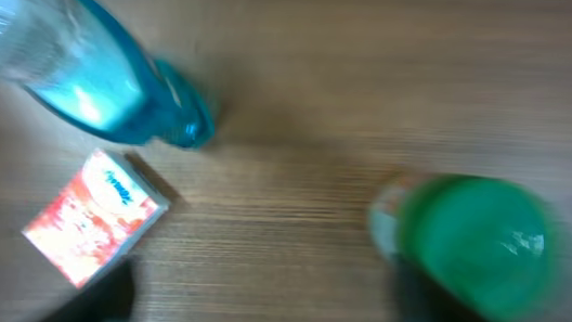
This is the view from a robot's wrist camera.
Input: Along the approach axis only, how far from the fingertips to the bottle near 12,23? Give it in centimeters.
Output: 1.7 centimeters
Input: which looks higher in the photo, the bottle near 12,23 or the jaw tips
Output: the bottle near 12,23
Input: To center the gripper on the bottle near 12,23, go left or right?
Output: left
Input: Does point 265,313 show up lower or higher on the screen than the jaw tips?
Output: lower
